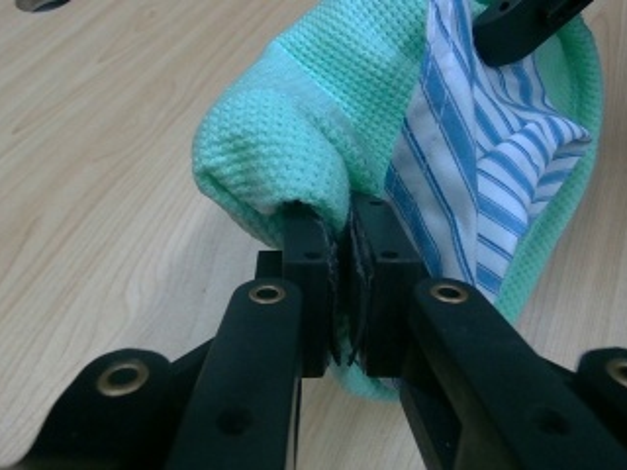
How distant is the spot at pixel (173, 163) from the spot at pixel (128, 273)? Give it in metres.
~0.071 metres

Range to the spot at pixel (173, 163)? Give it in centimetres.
~24.1 centimetres

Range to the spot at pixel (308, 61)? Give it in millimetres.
~126 millimetres

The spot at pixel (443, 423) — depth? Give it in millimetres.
~69 millimetres

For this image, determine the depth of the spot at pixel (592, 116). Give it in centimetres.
~16.5 centimetres

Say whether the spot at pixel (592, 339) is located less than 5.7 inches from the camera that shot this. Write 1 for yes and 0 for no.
0

